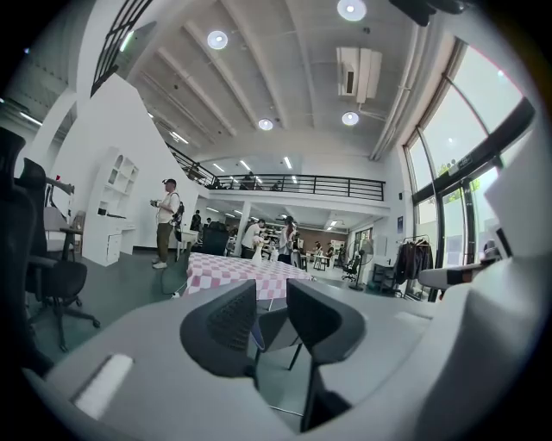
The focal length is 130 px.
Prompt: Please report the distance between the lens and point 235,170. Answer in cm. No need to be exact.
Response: ~628 cm.

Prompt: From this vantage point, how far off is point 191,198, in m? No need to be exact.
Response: ~3.47 m.

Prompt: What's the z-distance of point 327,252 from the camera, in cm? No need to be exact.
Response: ~600 cm.

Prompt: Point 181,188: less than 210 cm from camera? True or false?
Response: False.

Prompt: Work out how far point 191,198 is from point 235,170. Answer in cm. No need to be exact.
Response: ~343 cm.

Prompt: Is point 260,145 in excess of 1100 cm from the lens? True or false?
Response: False.

